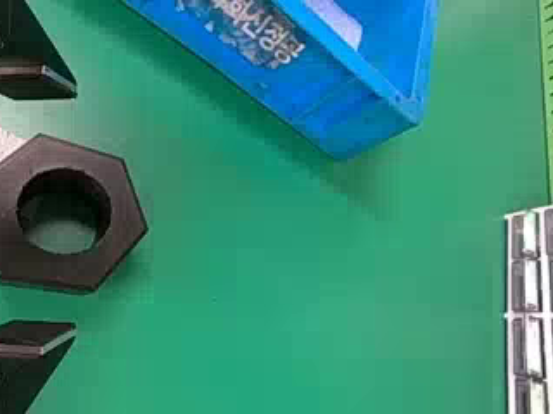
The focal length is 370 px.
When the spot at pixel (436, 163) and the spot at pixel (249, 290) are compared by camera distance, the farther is the spot at pixel (436, 163).
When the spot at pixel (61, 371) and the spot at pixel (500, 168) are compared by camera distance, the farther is the spot at pixel (500, 168).
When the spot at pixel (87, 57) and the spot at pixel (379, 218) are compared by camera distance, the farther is the spot at pixel (379, 218).
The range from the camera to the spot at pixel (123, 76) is 11.7 inches.
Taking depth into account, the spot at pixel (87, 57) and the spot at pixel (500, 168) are 25.2 inches apart.
